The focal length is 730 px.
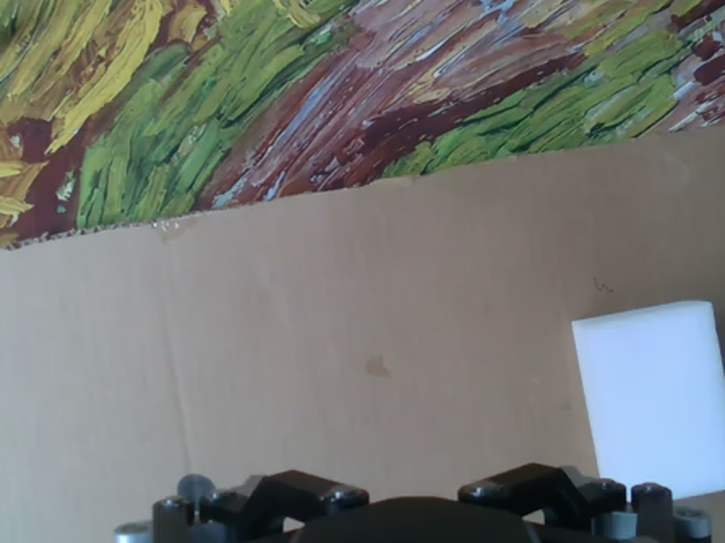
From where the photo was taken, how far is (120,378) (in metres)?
0.429

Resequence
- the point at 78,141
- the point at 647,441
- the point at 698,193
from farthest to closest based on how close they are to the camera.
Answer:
the point at 78,141 > the point at 698,193 > the point at 647,441

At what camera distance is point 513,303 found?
414mm

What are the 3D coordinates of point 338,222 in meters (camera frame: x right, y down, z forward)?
(-0.014, -0.028, 0.423)

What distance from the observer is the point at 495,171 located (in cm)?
41.7

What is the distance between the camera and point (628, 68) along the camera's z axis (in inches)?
16.33

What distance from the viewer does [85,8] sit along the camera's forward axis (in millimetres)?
434

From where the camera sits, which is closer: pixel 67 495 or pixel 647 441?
pixel 647 441

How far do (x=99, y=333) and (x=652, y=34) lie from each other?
36.0 cm

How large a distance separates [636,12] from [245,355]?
30.0 centimetres

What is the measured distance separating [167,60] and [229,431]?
0.705ft

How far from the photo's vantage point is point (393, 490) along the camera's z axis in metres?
0.418

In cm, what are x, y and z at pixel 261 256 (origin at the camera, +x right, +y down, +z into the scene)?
(-5.7, -0.8, 42.5)

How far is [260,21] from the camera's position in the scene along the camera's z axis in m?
0.429

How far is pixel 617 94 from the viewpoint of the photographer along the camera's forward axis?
415 millimetres

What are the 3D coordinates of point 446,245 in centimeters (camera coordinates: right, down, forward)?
(4.8, -1.5, 41.7)

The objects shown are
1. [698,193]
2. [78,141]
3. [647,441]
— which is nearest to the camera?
[647,441]

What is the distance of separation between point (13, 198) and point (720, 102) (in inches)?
16.11

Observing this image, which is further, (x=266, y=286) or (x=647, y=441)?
(x=266, y=286)

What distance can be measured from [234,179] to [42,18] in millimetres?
140

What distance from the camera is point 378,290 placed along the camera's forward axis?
419 millimetres

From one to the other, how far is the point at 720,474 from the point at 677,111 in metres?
0.204
